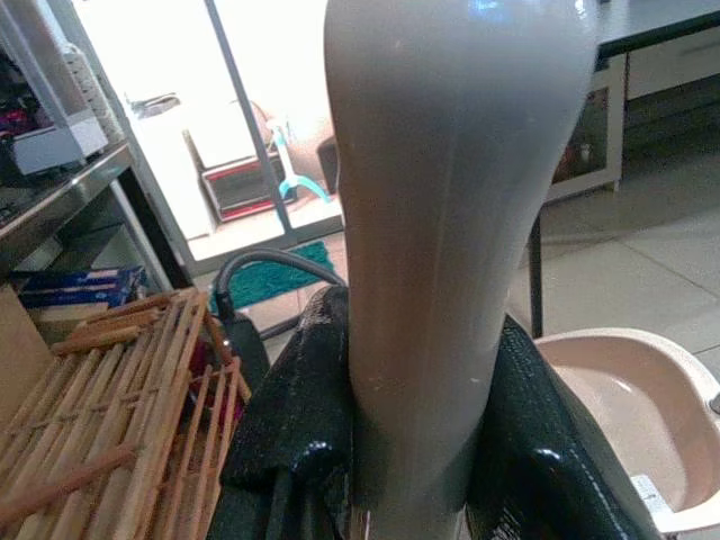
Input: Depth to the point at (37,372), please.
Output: ~80.6 centimeters
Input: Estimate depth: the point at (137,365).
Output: ~74.3 centimeters
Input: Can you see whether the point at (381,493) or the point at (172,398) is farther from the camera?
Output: the point at (172,398)
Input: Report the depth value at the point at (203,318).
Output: ~91.2 centimeters
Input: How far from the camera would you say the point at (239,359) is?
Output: ~97.9 centimeters
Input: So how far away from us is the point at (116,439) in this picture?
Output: ~60.2 centimeters
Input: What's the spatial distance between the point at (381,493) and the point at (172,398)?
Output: ~64.9 centimeters
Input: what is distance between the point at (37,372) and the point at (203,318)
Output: ~29.0 centimeters
